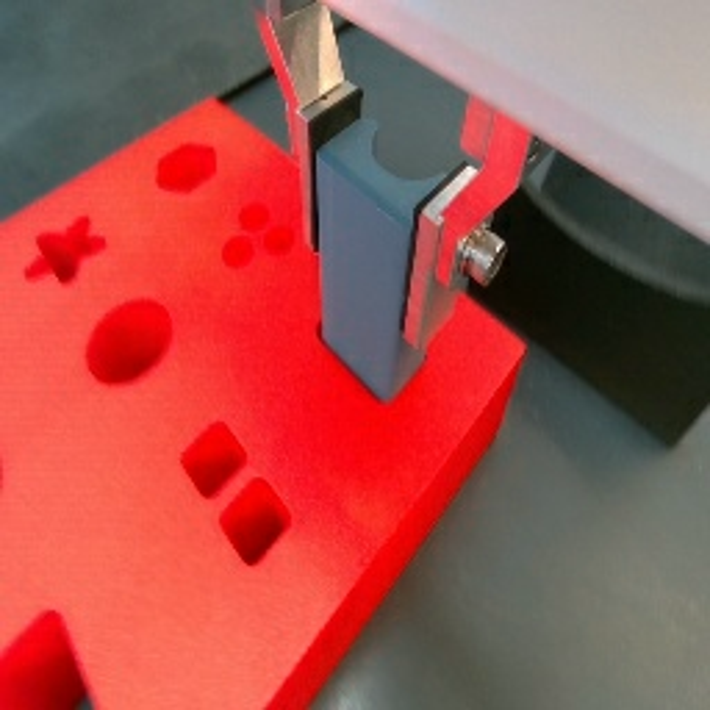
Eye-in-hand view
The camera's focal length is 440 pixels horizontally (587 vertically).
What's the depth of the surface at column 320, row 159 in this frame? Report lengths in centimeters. I'd estimate 13 centimeters.
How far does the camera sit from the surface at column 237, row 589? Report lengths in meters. Somewhere near 0.13 meters.
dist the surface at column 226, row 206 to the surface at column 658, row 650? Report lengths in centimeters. Around 24 centimeters.
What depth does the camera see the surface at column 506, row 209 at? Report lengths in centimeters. Around 21 centimeters.
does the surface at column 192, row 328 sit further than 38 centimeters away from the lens no
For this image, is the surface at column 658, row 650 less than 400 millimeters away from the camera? yes
